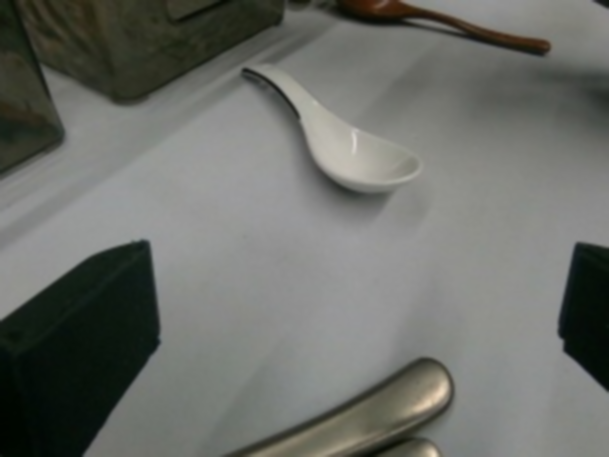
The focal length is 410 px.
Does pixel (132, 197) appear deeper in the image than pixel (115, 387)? yes
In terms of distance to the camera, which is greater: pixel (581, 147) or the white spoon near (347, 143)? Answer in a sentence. Pixel (581, 147) is further.
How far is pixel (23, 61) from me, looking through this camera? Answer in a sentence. I'd say 16.4 cm.
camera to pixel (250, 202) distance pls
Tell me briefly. Close to 18.3 cm.
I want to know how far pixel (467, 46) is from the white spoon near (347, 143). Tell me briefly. Close to 18.0 cm.
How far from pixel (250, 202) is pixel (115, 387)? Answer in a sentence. I get 11.8 cm.
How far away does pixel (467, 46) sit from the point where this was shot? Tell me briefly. 31.1 cm or so.
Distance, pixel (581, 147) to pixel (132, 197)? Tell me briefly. Straight line: 25.0 cm.
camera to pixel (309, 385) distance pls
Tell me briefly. Estimated at 13.4 cm.
